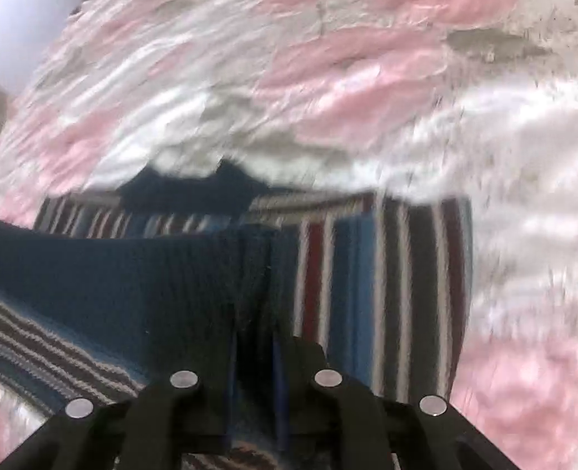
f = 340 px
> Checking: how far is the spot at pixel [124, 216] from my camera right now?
36.7 centimeters
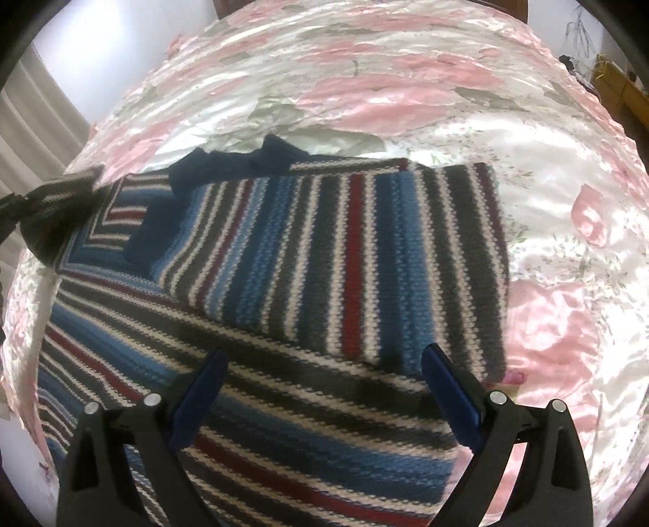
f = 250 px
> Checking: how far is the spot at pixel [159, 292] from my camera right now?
19.9 centimeters
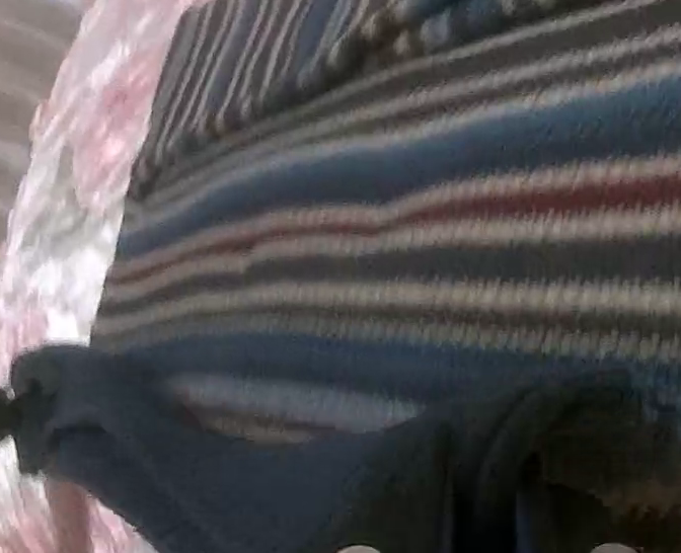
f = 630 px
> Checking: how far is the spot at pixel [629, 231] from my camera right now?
18.5 centimeters
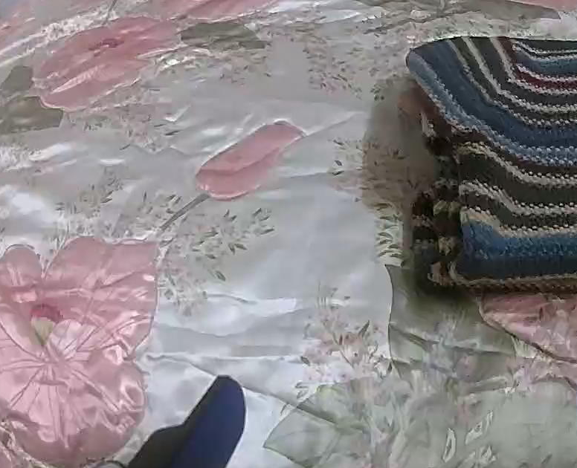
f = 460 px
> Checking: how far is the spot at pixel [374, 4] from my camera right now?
52.0 centimeters
